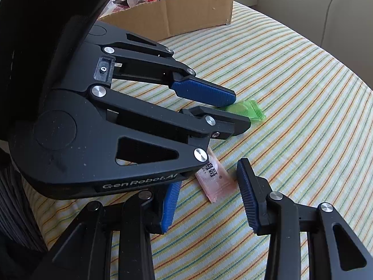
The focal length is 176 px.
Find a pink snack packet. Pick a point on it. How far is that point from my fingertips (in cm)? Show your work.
Where the fingertips would meet: at (209, 165), depth ≈ 12.9 cm
Pink snack packet: at (215, 180), depth ≈ 11.6 cm
Forward = object depth − fingertip depth = 11.6 − 12.9 = -1.3 cm
Right of the fingertips ≈ 0.4 cm
Down from the fingertips ≈ 0.7 cm
Straight-line distance = √(forward² + right² + down²) = √((-1.3)² + 0.4² + 0.7²) = 1.5 cm
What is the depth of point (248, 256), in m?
0.09
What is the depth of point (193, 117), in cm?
9.5
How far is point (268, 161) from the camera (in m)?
0.13
